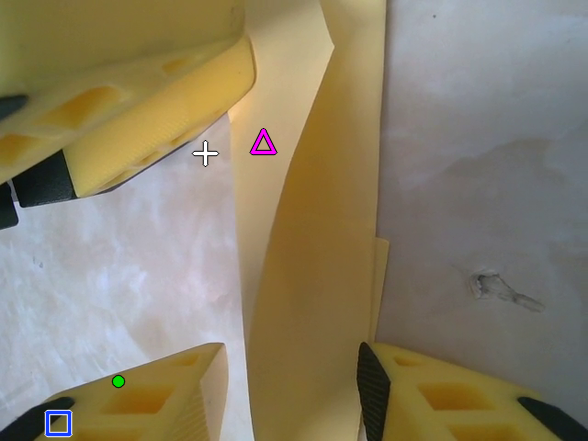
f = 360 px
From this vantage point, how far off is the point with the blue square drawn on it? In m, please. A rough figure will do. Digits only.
0.06
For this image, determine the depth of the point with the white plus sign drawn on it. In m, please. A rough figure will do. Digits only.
0.12
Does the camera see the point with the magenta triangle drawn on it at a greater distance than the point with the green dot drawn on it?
yep
